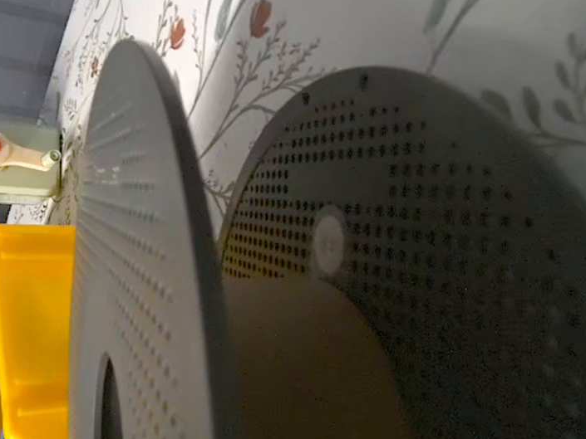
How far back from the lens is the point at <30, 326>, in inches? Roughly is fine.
About 11 in.
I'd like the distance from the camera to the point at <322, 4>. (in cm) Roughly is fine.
Close to 21 cm.
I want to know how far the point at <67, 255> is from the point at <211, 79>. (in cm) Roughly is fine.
Roughly 14 cm in a straight line.
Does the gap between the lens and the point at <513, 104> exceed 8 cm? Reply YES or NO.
YES
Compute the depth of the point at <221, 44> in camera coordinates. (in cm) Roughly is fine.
Looks like 26 cm.
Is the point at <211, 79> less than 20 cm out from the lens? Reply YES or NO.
NO
